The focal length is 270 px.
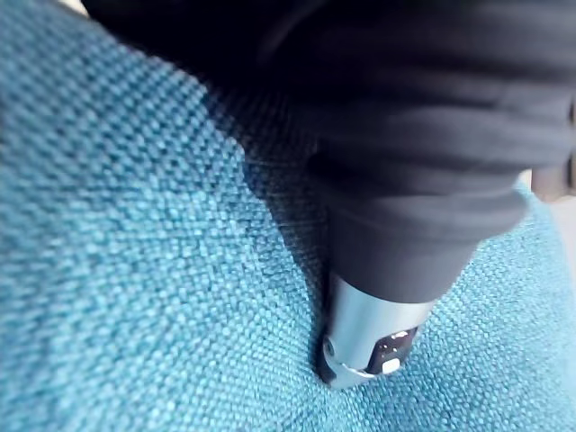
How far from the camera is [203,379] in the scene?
0.215 ft

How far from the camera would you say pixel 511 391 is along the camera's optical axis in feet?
0.31

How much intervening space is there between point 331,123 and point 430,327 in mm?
81

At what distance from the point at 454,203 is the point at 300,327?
0.05 m

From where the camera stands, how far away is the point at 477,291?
0.10m

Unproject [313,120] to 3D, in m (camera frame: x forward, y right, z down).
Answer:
(0.065, 0.004, -0.025)

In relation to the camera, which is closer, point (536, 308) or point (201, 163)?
point (201, 163)

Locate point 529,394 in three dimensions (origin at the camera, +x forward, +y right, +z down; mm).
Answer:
(95, 83, 60)

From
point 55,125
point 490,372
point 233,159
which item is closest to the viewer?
point 55,125

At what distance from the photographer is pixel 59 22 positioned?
0.160ft

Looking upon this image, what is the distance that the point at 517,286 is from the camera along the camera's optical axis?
10.8 cm

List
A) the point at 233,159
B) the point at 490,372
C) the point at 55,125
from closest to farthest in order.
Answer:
the point at 55,125 < the point at 233,159 < the point at 490,372

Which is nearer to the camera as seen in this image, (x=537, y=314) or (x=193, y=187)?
(x=193, y=187)

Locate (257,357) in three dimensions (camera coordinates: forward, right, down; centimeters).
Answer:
(7.5, -1.0, 3.7)

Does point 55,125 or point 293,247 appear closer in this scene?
point 55,125

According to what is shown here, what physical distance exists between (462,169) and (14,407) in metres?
0.09

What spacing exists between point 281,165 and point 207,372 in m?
0.06

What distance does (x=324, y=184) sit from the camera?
69 millimetres

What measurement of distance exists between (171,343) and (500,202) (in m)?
0.08

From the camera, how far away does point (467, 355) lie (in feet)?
0.31

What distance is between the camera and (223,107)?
6.8cm

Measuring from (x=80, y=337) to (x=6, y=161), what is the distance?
3.3 cm

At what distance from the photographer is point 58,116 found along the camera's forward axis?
1.97 inches
